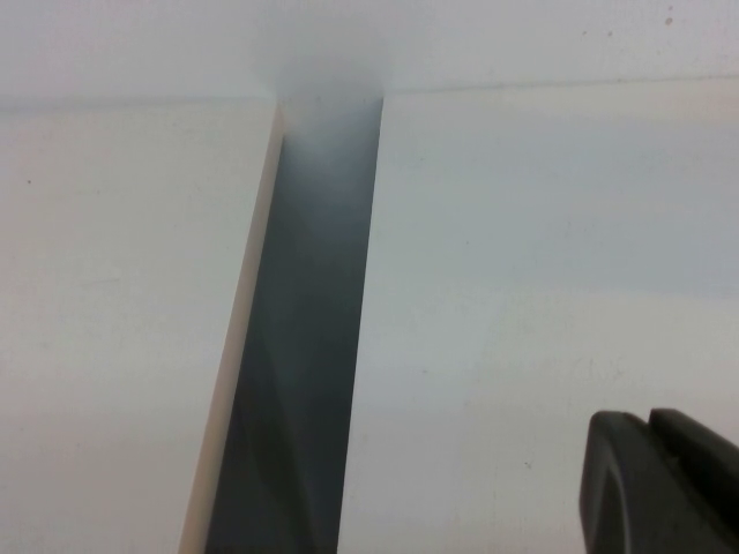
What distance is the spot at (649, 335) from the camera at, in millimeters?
370 millimeters from the camera.
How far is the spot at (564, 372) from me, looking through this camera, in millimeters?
Approximately 355 millimeters.
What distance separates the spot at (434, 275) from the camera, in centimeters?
I'd estimate 41.2 centimeters.
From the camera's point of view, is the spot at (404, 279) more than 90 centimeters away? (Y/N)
N
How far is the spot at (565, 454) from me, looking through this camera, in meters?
It's 0.321 meters away.
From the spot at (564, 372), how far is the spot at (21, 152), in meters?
Straight line: 0.443 meters.
